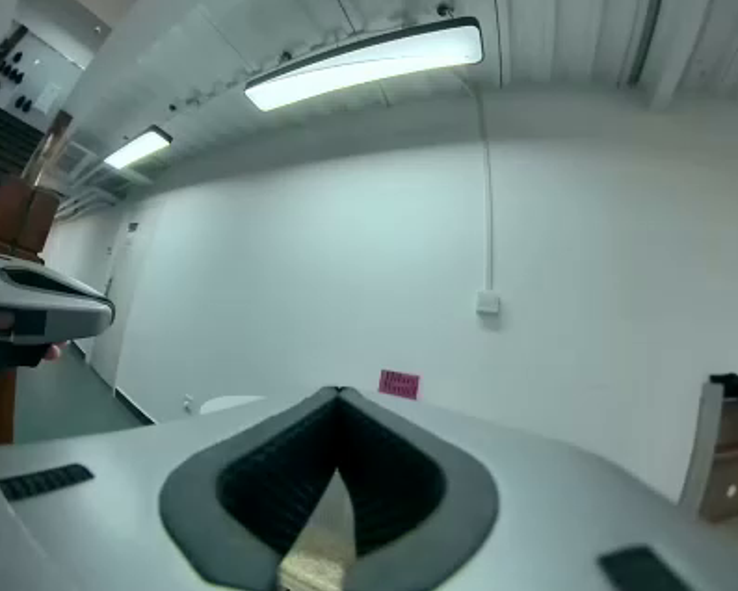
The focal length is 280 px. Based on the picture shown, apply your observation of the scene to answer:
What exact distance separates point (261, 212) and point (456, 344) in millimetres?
1496

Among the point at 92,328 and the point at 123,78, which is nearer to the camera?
the point at 92,328

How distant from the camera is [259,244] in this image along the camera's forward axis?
174.5 cm

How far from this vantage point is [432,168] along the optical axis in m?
1.406

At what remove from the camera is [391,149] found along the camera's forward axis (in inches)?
60.07

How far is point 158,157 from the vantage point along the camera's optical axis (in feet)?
8.176

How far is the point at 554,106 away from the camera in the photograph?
1.210 meters

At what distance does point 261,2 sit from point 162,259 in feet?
7.393

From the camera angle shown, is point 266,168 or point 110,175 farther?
point 110,175

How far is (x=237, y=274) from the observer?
69.55 inches

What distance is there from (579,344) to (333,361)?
1085 millimetres

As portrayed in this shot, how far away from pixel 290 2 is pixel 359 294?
1.574 meters

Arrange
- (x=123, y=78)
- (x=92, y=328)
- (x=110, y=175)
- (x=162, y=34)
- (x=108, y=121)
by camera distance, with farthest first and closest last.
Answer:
(x=110, y=175)
(x=108, y=121)
(x=123, y=78)
(x=162, y=34)
(x=92, y=328)

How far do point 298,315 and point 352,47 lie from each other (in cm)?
135.5

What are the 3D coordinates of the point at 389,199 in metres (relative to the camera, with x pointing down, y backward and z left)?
(-0.513, -1.461, -0.117)

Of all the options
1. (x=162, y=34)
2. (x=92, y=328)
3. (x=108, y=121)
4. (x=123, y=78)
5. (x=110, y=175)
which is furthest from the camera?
(x=110, y=175)

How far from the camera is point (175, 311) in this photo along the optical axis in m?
1.964

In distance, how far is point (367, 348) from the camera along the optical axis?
134.2cm

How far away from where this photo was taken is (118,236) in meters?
2.827

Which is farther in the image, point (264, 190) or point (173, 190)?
point (173, 190)

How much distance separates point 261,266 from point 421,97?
1.506m

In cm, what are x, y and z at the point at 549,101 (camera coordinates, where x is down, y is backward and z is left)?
(-103.0, -122.5, -103.8)

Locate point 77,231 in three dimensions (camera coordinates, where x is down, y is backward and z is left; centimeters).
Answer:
(-115.2, -396.3, 604.3)
